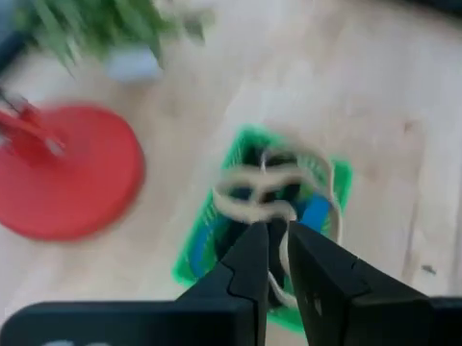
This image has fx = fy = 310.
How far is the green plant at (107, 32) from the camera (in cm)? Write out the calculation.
True span ≈ 15.6 cm
Edge pixels: (31, 32), (202, 32)
Apparent span = 202 - 31 = 171 px
Depth = focal length · true span / apparent span = 310 · 15.6 / 171 = 28.3 cm
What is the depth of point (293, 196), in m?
0.280
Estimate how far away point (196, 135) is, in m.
0.350
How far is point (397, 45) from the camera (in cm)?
43.3
